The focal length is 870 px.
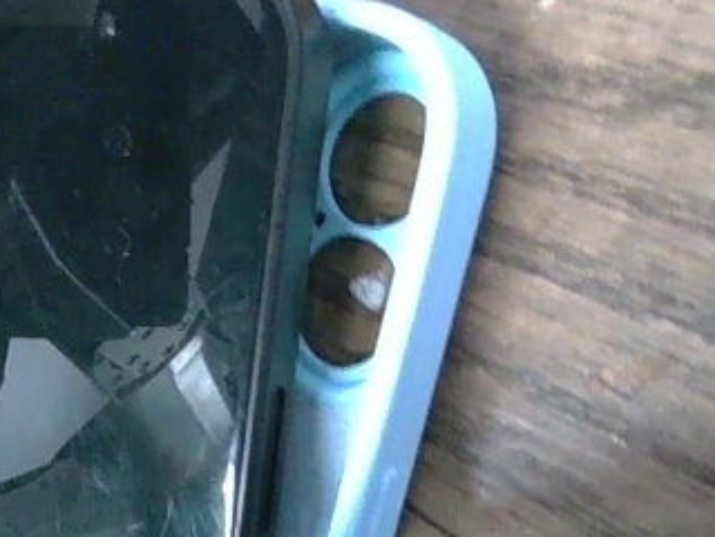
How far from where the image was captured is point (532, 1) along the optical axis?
0.10m

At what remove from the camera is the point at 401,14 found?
0.10 metres

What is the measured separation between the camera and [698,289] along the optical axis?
0.09 meters

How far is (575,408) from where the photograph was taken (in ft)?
0.30

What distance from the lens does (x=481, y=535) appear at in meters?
0.10

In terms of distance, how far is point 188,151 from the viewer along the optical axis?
3.89 inches

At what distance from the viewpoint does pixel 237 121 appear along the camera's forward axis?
0.10 metres

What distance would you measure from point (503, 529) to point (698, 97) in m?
0.05

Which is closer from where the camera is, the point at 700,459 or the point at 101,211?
the point at 700,459

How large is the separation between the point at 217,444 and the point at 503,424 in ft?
0.10

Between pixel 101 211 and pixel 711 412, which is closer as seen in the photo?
pixel 711 412

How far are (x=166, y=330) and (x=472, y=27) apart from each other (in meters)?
0.05

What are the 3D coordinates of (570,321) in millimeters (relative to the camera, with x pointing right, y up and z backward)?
(22, -6, -93)

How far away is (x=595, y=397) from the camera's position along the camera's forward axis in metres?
0.09

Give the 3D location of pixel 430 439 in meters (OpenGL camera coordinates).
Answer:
(0.008, -0.020, -0.102)

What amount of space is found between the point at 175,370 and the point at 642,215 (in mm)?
53

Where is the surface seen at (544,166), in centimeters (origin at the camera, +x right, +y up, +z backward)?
(2.0, 1.1, -9.7)

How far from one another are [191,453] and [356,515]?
20 mm

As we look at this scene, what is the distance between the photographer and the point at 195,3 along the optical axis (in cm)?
9.8
